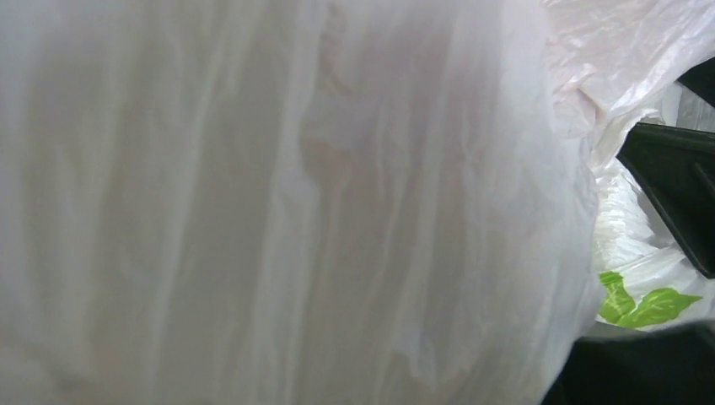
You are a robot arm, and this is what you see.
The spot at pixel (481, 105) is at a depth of 17.7 cm.
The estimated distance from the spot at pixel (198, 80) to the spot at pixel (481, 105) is 12.8 cm.
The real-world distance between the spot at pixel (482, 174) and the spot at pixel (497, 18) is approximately 8.7 cm.
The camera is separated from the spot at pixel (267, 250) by 14.6 cm.
